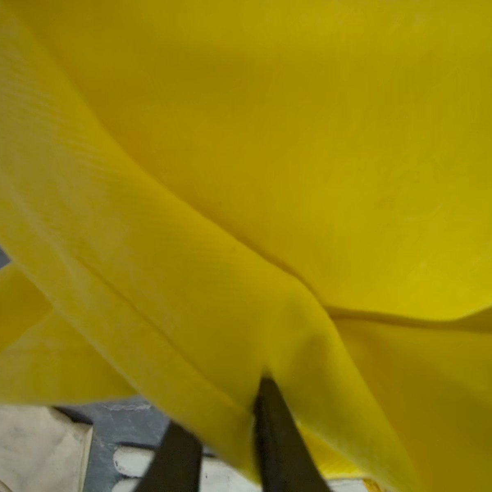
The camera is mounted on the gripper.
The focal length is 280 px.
To get the cream glove at x=136, y=456 over to the yellow cloth at x=431, y=120, would it have to go right or left in the image?
A: right
B: left
A
Is the cream glove at x=136, y=456 down or up from the yellow cloth at x=431, y=120 as it appears in the image?
A: up
B: down
B
Compared with the cream glove at x=136, y=456, is the yellow cloth at x=431, y=120 closer to the camera or farther from it?
A: farther
B: closer
B
